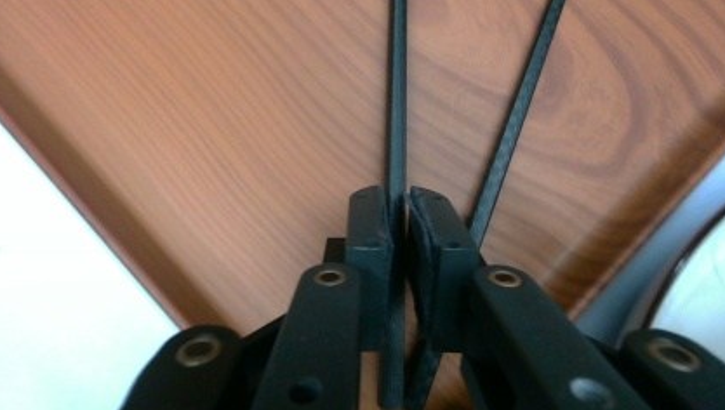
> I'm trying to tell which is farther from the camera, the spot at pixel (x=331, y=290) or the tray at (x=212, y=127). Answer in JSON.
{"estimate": "tray at (x=212, y=127)"}
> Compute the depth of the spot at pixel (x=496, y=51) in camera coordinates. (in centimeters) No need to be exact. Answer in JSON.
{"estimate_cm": 12}
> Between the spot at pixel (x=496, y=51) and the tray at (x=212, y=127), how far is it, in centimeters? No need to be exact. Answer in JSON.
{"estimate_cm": 9}
